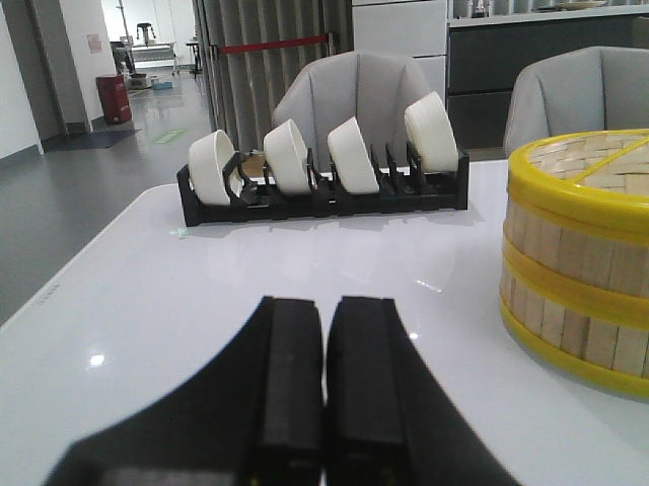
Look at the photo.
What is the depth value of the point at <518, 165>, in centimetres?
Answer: 40.0 centimetres
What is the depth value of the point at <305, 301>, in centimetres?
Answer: 11.5 centimetres
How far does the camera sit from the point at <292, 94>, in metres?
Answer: 1.476 metres
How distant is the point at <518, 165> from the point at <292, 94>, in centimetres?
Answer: 115.3 centimetres
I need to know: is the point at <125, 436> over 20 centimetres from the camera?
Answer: no
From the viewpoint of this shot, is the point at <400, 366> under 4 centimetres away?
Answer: no
